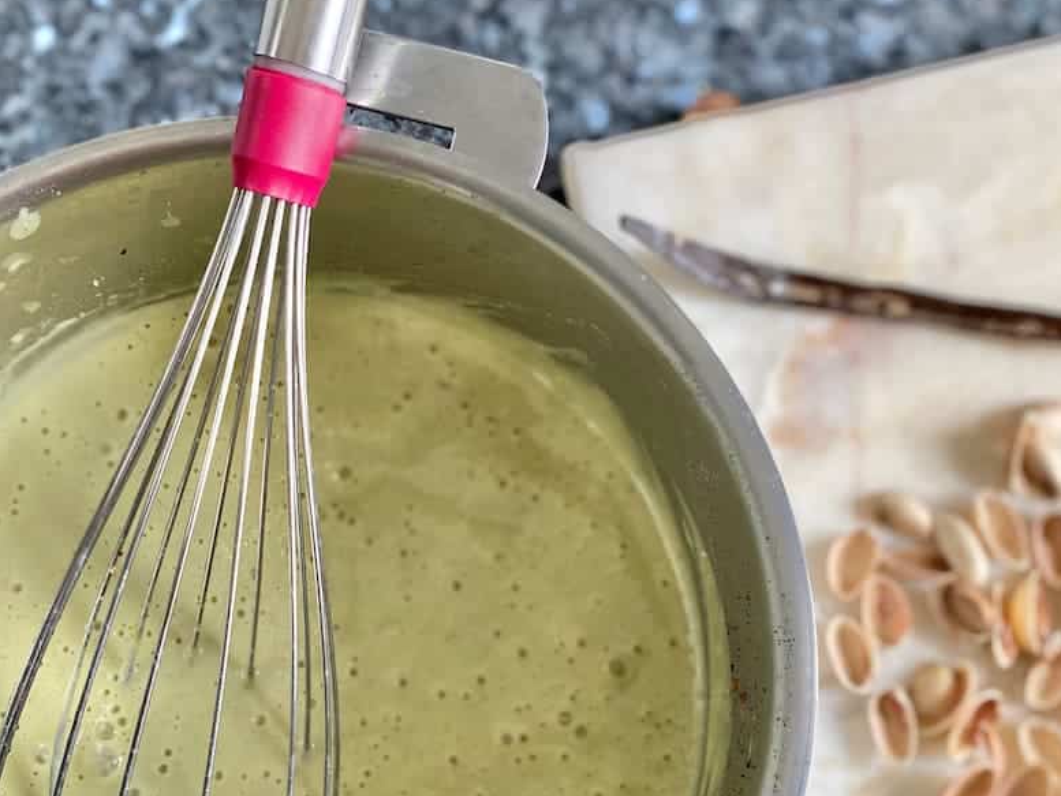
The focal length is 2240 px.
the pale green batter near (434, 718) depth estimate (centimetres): 47.7
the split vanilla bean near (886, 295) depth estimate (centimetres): 50.5
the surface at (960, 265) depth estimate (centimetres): 51.2
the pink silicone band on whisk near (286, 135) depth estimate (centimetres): 39.5
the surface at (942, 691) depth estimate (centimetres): 49.5
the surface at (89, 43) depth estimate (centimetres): 50.1
